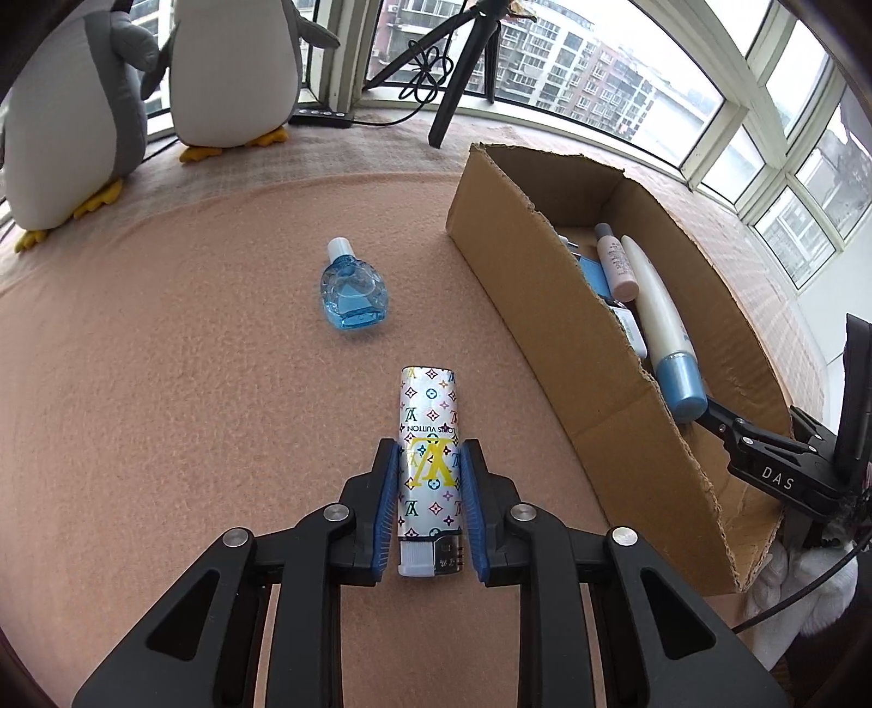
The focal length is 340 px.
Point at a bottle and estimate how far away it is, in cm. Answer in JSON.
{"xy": [352, 288], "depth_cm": 14.5}
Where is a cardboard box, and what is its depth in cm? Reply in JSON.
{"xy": [661, 480], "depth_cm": 9.7}
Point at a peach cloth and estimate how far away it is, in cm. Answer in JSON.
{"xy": [183, 394], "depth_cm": 11.7}
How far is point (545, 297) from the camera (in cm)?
13.7
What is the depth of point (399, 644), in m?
0.09
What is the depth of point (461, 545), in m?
0.10
